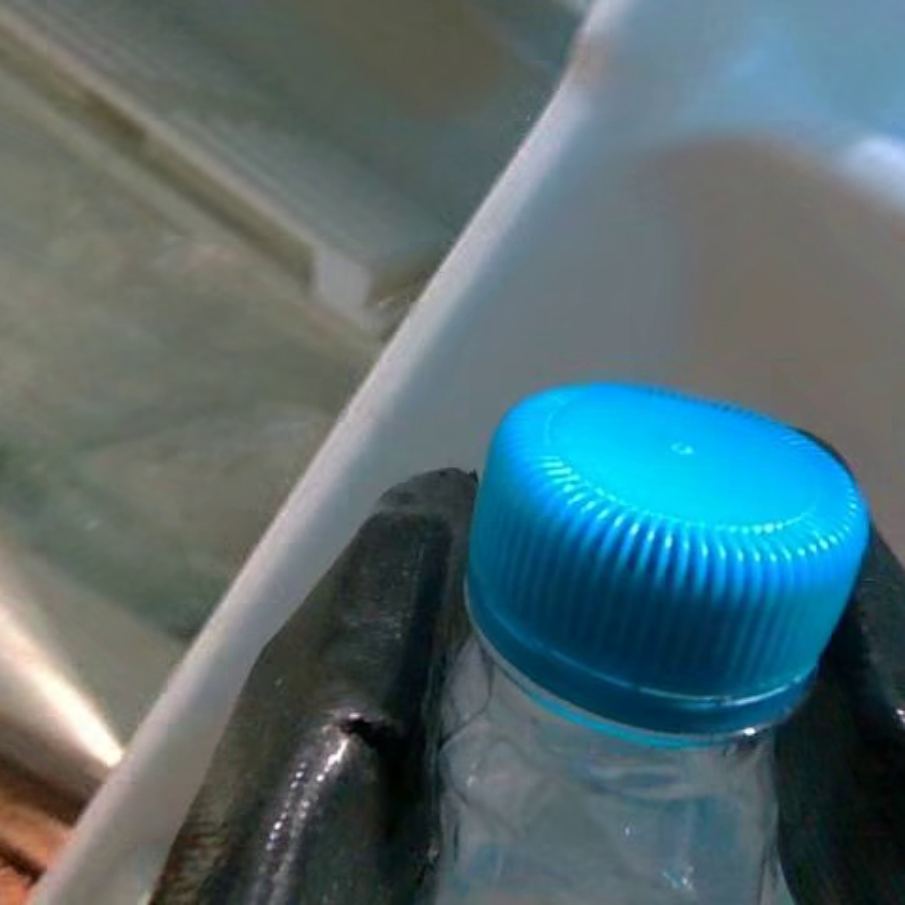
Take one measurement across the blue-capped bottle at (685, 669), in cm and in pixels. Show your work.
True size ≈ 2.8 cm
Edge pixels: (474, 635), (805, 689)
Size in the image = sqrt((805 - 474)^2 + (689 - 635)^2) = 335 px
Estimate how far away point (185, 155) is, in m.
0.339
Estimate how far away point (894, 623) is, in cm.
6.4
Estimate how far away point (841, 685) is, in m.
0.061
